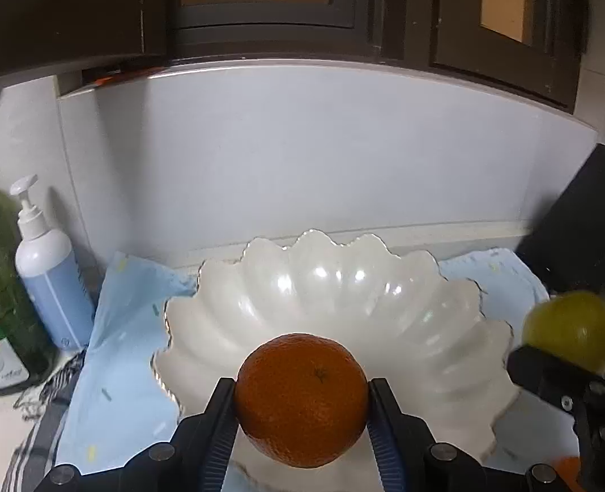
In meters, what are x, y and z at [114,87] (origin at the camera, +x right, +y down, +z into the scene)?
(-0.163, -0.147, 0.253)

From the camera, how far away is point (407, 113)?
34.6cm

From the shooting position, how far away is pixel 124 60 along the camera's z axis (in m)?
0.246

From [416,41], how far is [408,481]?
1.486 ft

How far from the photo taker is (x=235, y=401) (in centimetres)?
9.9

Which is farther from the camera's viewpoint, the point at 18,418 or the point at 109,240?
the point at 109,240

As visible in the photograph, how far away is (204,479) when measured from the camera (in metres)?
0.062

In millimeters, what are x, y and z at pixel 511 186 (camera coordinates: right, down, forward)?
(303, -97, 440)

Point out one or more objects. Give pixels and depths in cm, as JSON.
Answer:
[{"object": "white pump bottle", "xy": [49, 275], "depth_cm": 24.4}, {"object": "green fruit", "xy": [570, 332], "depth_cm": 10.6}, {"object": "white scalloped bowl", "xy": [335, 287], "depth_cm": 36.3}]

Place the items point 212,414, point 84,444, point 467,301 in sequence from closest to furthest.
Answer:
point 212,414 < point 84,444 < point 467,301

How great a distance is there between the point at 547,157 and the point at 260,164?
0.432 meters

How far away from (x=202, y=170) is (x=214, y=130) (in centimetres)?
4.1

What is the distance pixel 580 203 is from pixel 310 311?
0.371 meters

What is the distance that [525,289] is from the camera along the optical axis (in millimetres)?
380

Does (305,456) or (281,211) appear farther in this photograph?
(281,211)

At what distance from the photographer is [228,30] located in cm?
37.8

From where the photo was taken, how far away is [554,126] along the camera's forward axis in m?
0.403

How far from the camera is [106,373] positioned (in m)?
0.274
